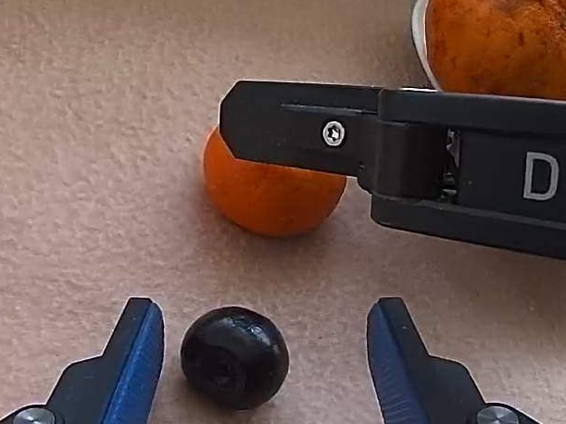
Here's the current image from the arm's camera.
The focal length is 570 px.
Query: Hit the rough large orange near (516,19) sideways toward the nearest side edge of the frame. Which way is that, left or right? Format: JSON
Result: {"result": "right"}
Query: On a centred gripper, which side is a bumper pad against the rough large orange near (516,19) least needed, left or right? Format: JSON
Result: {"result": "left"}
